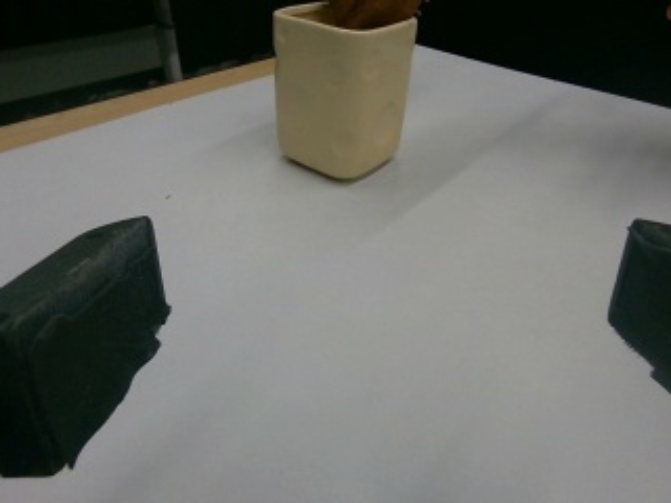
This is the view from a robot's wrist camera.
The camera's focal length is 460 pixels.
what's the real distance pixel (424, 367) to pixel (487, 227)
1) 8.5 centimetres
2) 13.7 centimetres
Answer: 2
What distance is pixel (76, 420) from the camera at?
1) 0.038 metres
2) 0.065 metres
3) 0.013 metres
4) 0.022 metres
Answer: 2
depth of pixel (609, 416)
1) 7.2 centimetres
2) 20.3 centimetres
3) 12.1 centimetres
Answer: 2
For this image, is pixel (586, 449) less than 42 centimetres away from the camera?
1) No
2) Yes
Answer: 2
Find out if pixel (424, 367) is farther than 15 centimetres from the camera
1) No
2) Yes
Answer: 2
